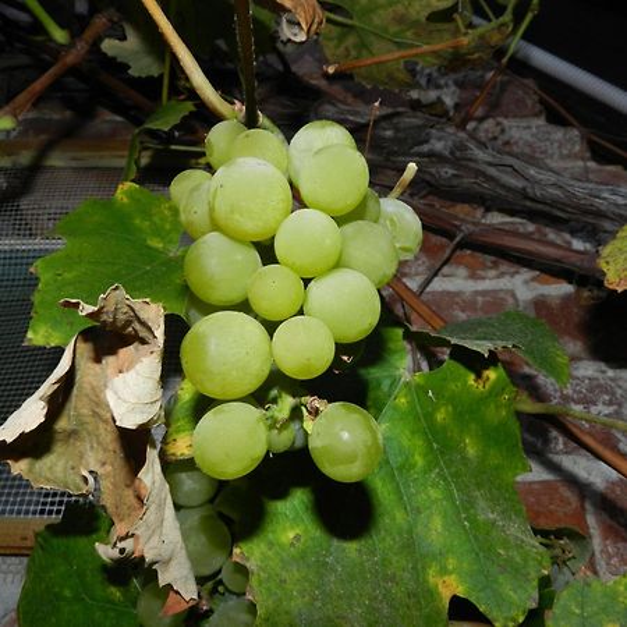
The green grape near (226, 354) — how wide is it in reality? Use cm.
approx. 2.2 centimetres

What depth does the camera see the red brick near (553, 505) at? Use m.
approx. 0.403 metres

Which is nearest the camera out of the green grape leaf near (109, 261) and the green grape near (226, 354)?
the green grape

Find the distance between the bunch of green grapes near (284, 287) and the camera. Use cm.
approx. 26.1 centimetres

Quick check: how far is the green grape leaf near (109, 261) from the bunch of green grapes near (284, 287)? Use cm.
approx. 7.6 centimetres

